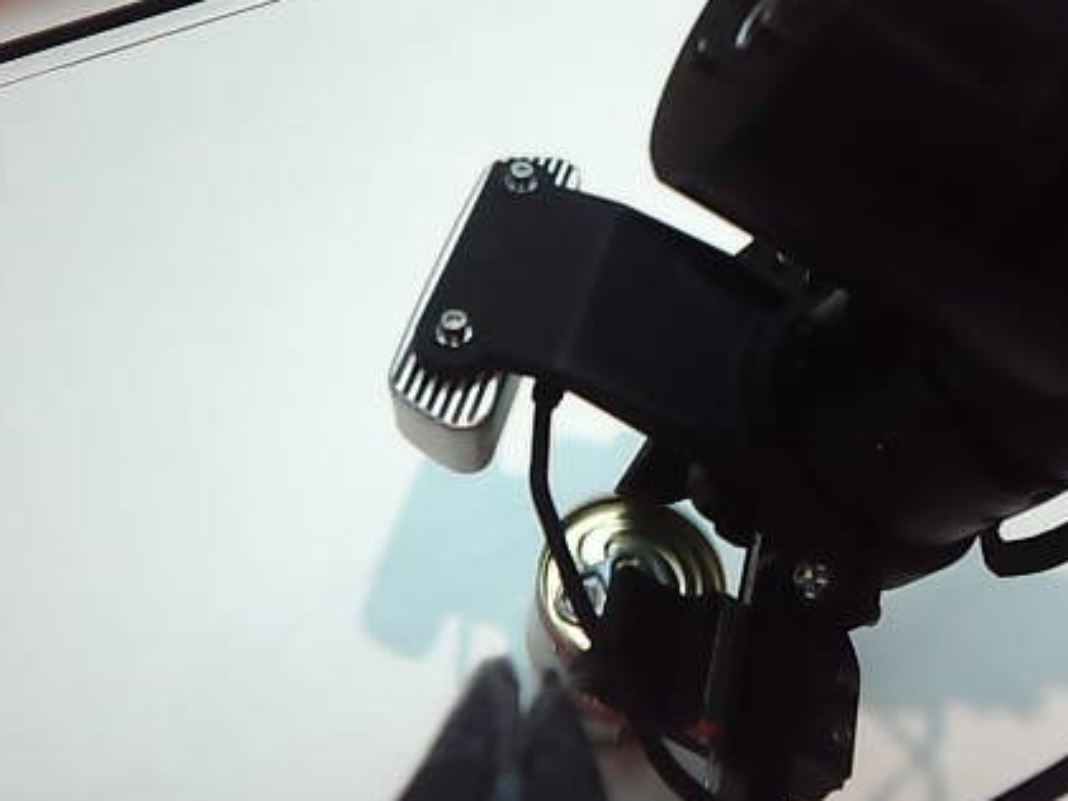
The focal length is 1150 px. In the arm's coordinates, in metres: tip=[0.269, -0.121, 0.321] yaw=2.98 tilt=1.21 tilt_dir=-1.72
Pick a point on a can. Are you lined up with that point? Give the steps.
Can: pixel (610, 536)
Where the gripper would land if lowered straight down: below the picture
Gap right in the picture ~ -0.001 m
Gap up in the picture ~ 0.121 m
Picture right, in the arm's axes = (cos(yaw), sin(yaw)) = (cos(2.98), sin(2.98)) = (-0.987, 0.161)
Picture up, in the arm's axes = (-sin(yaw), cos(yaw)) = (-0.161, -0.987)
Move = gap right * picture right + gap up * picture up = -0.001 * (-0.987, 0.161) + 0.121 * (-0.161, -0.987) = (-0.018, -0.120) m
Goal = tip + move = (0.269, -0.121) + (-0.018, -0.120) = (0.251, -0.241) m
Distance to move = sqrt((-0.018)**2 + (-0.120)**2) = 0.121 m
Lined up (within 0.02 m)? 0.121 >= 0.02, so no
